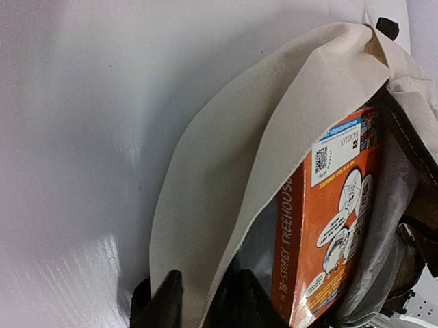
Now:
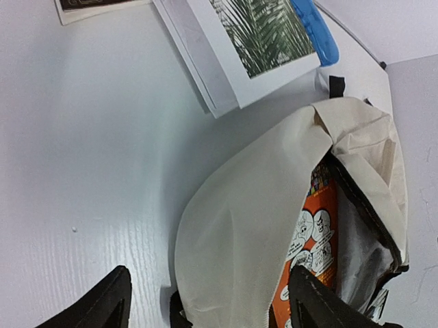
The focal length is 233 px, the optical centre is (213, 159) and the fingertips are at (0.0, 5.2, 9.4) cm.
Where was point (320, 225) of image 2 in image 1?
[364, 196]
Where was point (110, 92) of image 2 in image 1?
out of view
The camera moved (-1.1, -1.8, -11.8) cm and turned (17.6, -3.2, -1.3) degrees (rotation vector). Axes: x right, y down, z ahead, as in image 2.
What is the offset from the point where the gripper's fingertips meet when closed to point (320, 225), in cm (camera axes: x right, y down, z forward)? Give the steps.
In image 1: (364, 196)
Lens distortion: significant, but it mostly cancels in the depth
With the camera's turn undone = (364, 196) rotated by (-17.6, 3.2, 1.3) degrees = (400, 284)
Shift in x = 400 - 320 = 80 px
Pixels from centre = 400 - 213 = 187 px
Depth = (focal length * move right - pixels from centre * move ahead) / shift = (233 * (-1.1) - 187 * (-11.8)) / 80 = (-256.3 - (-2206.6)) / 80 = 1950.3 / 80 = 24.4 cm
Right of the camera ≈ 12.5 cm
Down from the camera ≈ 7.7 cm
From the fingertips = (right, down, depth) - fingertips = (12.5, 7.7, 24.4) - (0.0, 5.2, 9.4) = (12.5, 2.5, 15.0) cm
Between the fingers? no
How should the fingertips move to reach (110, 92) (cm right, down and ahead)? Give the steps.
In image 1: out of view, so can't triangulate
Depth by eye ≈ 17.6 cm
Right of the camera ≈ -8.5 cm
Down from the camera ≈ -5.6 cm
From the fingertips = (right, down, depth) - fingertips = (-8.5, -5.6, 17.6) - (0.0, 5.2, 9.4) = (-8.5, -10.8, 8.2) cm
Between the fingers? no
